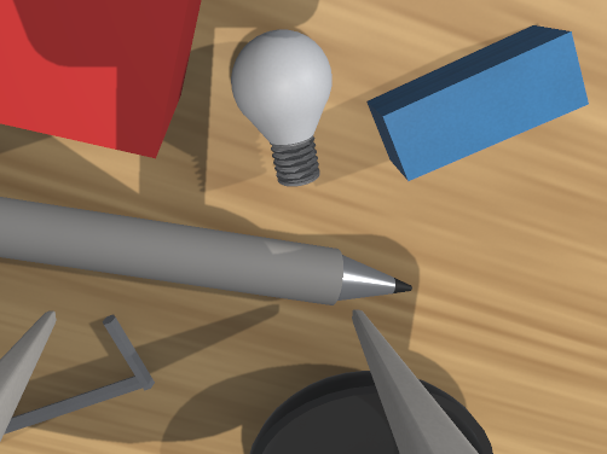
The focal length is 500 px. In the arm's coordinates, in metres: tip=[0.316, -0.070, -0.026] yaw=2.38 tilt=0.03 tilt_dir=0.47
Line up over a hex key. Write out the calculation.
Hex key: at (96, 394)
Where the gripper would land: (207, 282)
Gap right in the picture ≈ -0.039 m
Gap up in the picture ≈ -0.043 m
Picture right, in the arm's axes = (cos(yaw), sin(yaw)) = (cos(2.38), sin(2.38)) = (-0.724, 0.690)
Picture up, in the arm's axes = (-sin(yaw), cos(yaw)) = (-0.690, -0.724)
Move = gap right × picture right + gap up × picture up = -0.039 × (-0.724, 0.690) + (-0.043) × (-0.690, -0.724) = (0.058, 0.004) m
New position = tip + move = (0.316, -0.070) + (0.058, 0.004) = (0.374, -0.066) m
Distance to move = √(0.058² + 0.004²) = 0.058 m
Already lined up (within 0.02 m)? 0.058 ≥ 0.02, so no
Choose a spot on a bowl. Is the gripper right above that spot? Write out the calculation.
Bowl: at (348, 419)
Where the gripper would land: (207, 282)
Gap right in the picture ≈ 0.049 m
Gap up in the picture ≈ -0.054 m
Picture right, in the arm's axes = (cos(yaw), sin(yaw)) = (cos(2.38), sin(2.38)) = (-0.724, 0.690)
Picture up, in the arm's axes = (-sin(yaw), cos(yaw)) = (-0.690, -0.724)
Move = gap right × picture right + gap up × picture up = 0.049 × (-0.724, 0.690) + (-0.054) × (-0.690, -0.724) = (0.002, 0.073) m
New position = tip + move = (0.316, -0.070) + (0.002, 0.073) = (0.318, 0.003) m
Distance to move = √(0.002² + 0.073²) = 0.073 m
Lined up (within 0.02 m)? 0.073 ≥ 0.02, so no
